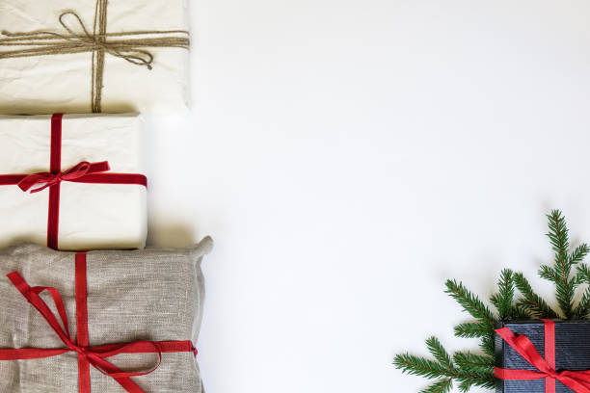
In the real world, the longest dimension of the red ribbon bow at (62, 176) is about 9.1 centimetres.
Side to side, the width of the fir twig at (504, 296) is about 2.1 centimetres.
